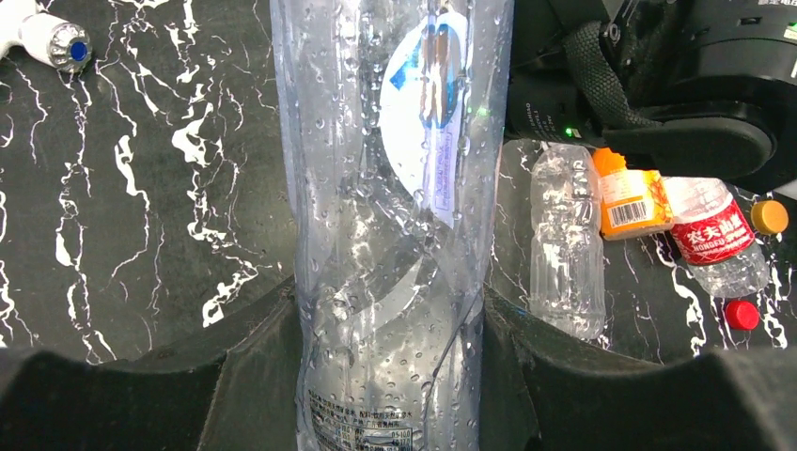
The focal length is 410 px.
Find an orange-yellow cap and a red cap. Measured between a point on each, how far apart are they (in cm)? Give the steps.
Orange-yellow cap: pixel (770, 217), depth ≈ 46.9 cm
Red cap: pixel (742, 315), depth ≈ 43.9 cm
Difference across the image ≈ 12.3 cm
Depth difference = 46.9 − 43.9 = 3.0 cm
Straight-line distance = √(difference across the image² + depth difference²) = √(12.3² + 3.0²) = 12.7 cm
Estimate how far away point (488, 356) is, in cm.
9.9
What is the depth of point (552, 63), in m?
0.18
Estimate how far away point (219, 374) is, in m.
0.07
